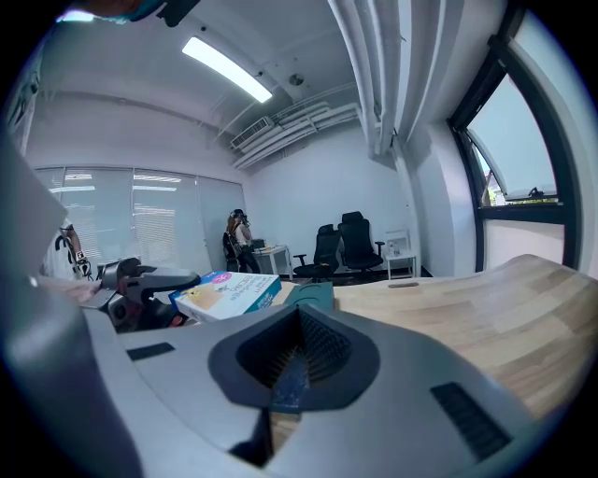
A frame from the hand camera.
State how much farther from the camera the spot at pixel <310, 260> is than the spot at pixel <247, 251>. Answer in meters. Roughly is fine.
around 0.4 metres

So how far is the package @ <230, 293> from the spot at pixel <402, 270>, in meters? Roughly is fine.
around 2.6 metres

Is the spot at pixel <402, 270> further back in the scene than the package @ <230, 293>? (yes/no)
yes

